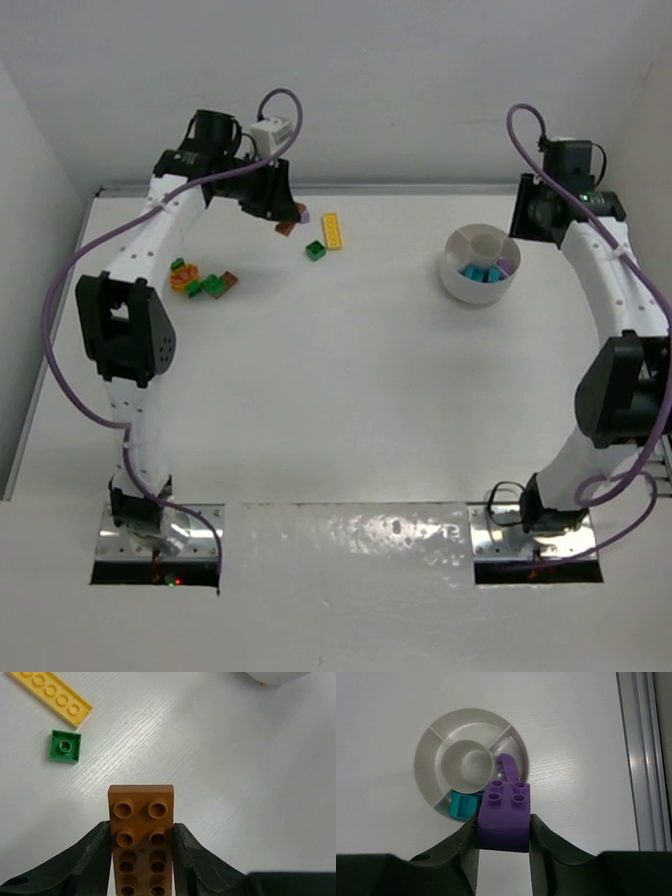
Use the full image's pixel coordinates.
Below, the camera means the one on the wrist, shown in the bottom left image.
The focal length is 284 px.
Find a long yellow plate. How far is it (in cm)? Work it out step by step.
Position in the image: (49, 685)
Edge pixels: (39, 700), (58, 678)
Size in the image = sqrt((58 - 39)^2 + (700 - 678)^2) = 29 px
Actual size ≈ 3.4 cm
Depth = focal length * actual size / size in the image = 284 * 3.4 / 29 = 33.3 cm
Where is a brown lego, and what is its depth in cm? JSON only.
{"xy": [141, 841], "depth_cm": 14.1}
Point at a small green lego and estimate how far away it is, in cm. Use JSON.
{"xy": [65, 746], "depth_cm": 32.0}
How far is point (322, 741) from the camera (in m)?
0.471
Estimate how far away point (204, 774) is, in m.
0.391
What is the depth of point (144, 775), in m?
0.361
